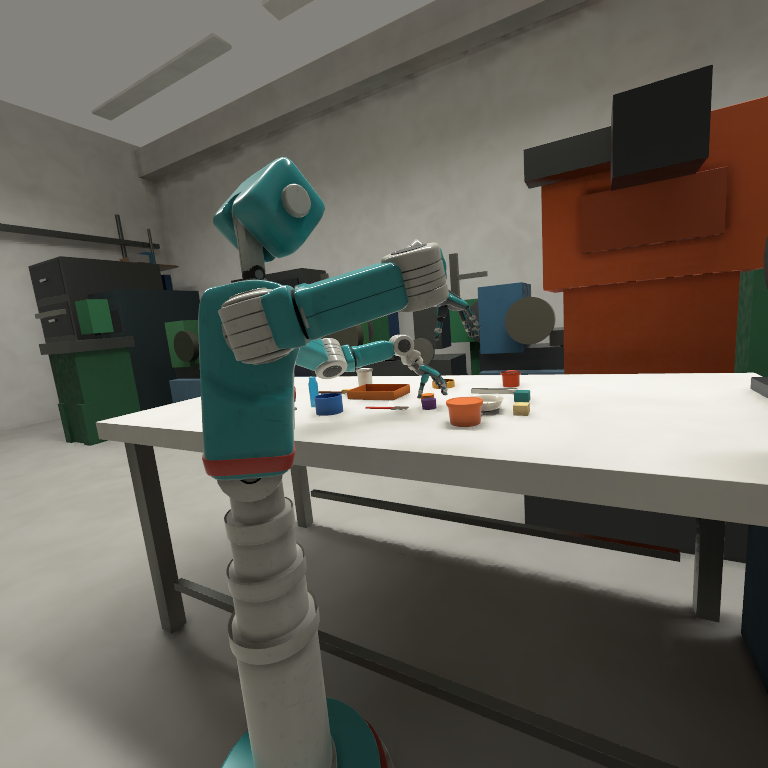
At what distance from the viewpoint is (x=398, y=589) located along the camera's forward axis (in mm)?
1539

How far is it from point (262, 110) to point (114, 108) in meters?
1.947

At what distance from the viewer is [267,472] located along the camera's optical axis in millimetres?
602

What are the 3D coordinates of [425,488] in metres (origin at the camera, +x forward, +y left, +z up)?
(2.420, -0.258, -0.650)

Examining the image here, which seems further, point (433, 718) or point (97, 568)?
point (97, 568)

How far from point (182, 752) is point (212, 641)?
0.368 m

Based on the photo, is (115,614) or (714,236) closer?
(714,236)

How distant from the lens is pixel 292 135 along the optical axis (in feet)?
18.660

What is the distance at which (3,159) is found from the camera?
17.713 feet

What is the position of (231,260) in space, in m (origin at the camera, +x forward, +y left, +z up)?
(6.713, 2.633, 2.133)

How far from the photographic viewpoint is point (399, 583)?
5.161 ft

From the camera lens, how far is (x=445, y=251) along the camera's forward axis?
16.231 feet

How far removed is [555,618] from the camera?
132.9 centimetres

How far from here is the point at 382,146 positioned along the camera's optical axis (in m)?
5.082

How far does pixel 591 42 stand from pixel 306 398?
15.953 ft

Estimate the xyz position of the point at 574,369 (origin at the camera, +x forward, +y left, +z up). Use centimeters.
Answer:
(177.1, -86.8, 6.6)

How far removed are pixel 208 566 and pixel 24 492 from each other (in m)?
2.240

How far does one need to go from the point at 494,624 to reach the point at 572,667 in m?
0.255

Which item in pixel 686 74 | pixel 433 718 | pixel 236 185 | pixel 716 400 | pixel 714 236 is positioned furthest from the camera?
pixel 236 185

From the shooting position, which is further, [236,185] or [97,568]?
[236,185]

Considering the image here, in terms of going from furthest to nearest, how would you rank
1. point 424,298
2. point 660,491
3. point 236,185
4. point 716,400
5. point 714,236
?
1. point 236,185
2. point 714,236
3. point 716,400
4. point 660,491
5. point 424,298

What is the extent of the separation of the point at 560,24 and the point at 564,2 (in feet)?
0.604

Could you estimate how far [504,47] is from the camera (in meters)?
4.236
